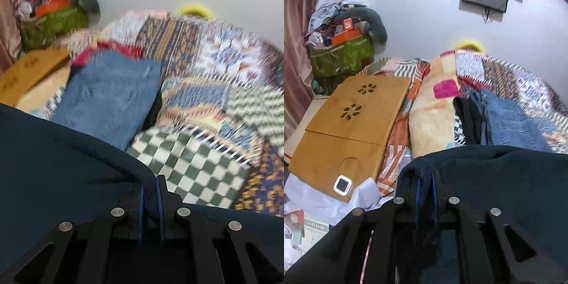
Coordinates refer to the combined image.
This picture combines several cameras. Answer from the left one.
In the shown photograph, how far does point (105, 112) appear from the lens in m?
0.295

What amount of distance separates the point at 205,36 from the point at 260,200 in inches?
19.27

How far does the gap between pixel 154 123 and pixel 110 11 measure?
145.5 cm

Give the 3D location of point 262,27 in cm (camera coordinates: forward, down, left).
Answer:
(74.1, -83.1, -86.9)

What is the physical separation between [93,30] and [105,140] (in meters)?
0.846

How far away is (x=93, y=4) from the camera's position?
1.007 m

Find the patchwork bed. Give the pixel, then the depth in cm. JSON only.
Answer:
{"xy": [233, 50], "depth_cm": 38.2}

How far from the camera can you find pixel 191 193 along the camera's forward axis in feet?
0.619

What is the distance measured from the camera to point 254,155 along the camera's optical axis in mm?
189

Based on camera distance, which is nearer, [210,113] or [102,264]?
[102,264]

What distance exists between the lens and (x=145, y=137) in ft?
0.689

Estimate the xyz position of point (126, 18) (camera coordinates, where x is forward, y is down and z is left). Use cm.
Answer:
(49.0, -46.0, 6.1)

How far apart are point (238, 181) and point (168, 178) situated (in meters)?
0.093

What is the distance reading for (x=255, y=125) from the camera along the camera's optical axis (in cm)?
21.0

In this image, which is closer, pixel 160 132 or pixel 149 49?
pixel 160 132

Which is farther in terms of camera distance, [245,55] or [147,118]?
[245,55]

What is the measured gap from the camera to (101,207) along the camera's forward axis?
120 mm

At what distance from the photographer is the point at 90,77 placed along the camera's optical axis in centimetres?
33.6
